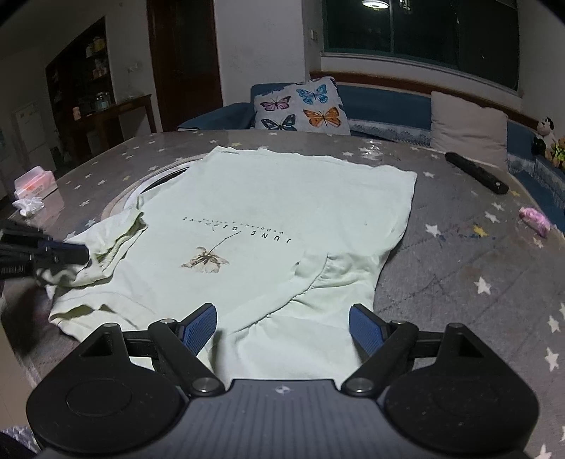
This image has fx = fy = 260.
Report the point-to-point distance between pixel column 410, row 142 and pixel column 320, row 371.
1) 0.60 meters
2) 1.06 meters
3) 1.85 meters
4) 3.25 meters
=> 3
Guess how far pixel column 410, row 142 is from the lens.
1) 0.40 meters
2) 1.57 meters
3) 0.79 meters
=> 2
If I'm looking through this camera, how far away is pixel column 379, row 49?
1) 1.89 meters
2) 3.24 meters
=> 1
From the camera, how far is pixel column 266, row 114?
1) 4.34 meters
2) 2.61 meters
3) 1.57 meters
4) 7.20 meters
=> 3
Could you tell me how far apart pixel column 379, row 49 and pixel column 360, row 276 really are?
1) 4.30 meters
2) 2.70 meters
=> 2
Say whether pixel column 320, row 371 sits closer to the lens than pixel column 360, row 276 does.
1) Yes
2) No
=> 1
